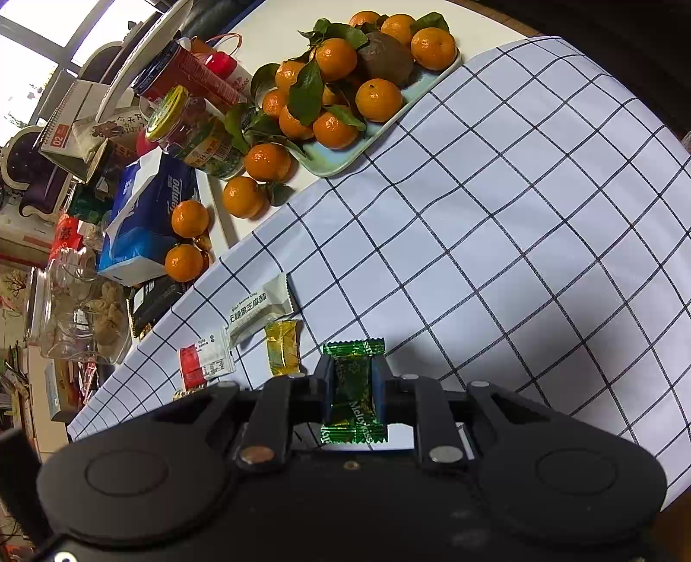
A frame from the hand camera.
**Question:** The green foil candy at pixel (353,391) and the pale blue tray at pixel (345,162): which one is nearer to the camera? Answer in a sentence.
**Answer:** Between the green foil candy at pixel (353,391) and the pale blue tray at pixel (345,162), the one that comes first in depth is the green foil candy.

**Question:** Depth comparison between the surface at (290,264) and the white checked cloth at pixel (496,225): which is farther? Answer in a sentence.
**Answer:** Of the surface at (290,264) and the white checked cloth at pixel (496,225), the one farther from the camera is the surface at (290,264).

**Question:** which is nearer, the surface at (413,96) or the surface at (614,351)
Answer in a sentence.
**Answer:** Between the surface at (413,96) and the surface at (614,351), the one more in the foreground is the surface at (614,351).

**Question:** checking depth order, the surface at (139,112) or the surface at (413,137) nearer the camera? Answer in a sentence.
**Answer:** Between the surface at (413,137) and the surface at (139,112), the nearer to the camera turns out to be the surface at (413,137).

**Question:** what is distance of the surface at (280,343) to the camera
A rough figure will do. Answer in a sentence.
**Answer:** By my estimate, the surface at (280,343) is 246 millimetres from the camera.

**Question:** What's the distance to the surface at (482,45) from the camera position? A rough figure will do. Answer in a sentence.
**Answer:** The surface at (482,45) has a depth from the camera of 232 millimetres.

**Question:** Next, the distance between the white checked cloth at pixel (496,225) and the green foil candy at pixel (353,391). A rough figure will do. Answer in a sentence.
**Answer:** distance from the white checked cloth at pixel (496,225) to the green foil candy at pixel (353,391) is roughly 148 millimetres

